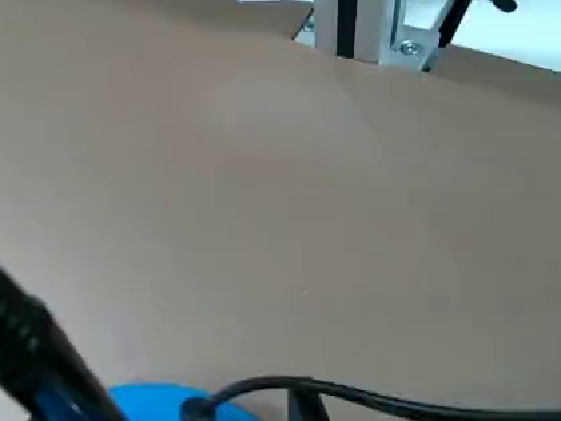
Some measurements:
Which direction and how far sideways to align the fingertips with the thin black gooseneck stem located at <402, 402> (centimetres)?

7.5 cm to the right, more or less.

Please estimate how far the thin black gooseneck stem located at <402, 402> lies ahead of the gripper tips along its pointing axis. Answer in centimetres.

2.8 cm in the pointing direction.

